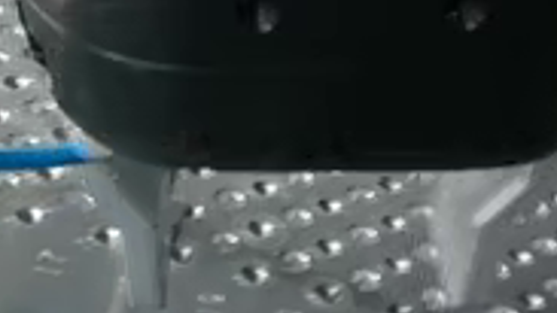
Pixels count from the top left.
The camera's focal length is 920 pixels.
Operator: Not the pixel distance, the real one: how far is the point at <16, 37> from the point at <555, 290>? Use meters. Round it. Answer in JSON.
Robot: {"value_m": 0.19}
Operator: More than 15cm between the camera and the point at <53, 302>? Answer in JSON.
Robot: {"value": true}
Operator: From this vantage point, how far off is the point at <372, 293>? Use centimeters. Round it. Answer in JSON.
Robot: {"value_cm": 25}
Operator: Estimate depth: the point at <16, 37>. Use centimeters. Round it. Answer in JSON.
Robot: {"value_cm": 30}
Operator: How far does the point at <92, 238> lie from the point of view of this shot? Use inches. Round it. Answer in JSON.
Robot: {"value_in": 9}
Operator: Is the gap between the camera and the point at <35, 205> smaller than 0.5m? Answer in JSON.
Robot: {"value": true}
